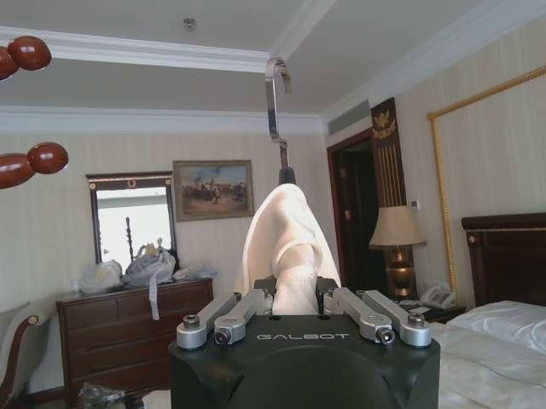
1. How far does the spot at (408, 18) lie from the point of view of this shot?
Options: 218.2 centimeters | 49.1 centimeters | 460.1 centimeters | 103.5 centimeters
218.2 centimeters
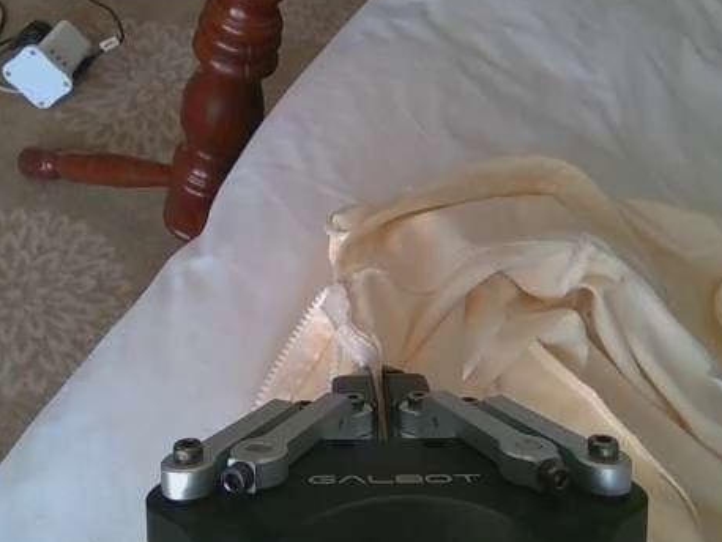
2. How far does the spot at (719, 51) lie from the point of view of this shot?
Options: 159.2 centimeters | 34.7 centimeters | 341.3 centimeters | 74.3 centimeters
74.3 centimeters
